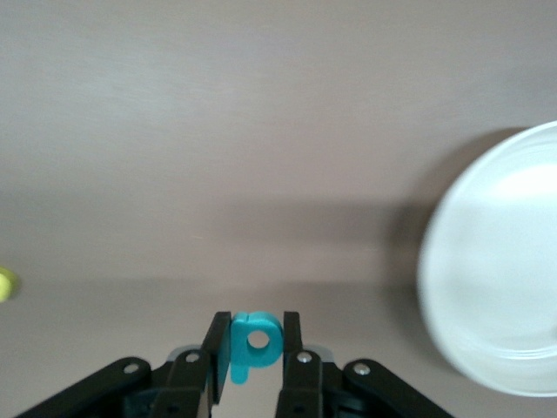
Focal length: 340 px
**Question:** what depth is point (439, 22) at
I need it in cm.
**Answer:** Around 22.1 cm.

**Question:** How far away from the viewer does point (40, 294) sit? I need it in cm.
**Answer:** Maybe 24.4 cm.

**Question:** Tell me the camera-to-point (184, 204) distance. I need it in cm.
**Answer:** Approximately 23.6 cm.

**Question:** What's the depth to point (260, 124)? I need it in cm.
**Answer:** Estimated at 22.9 cm.

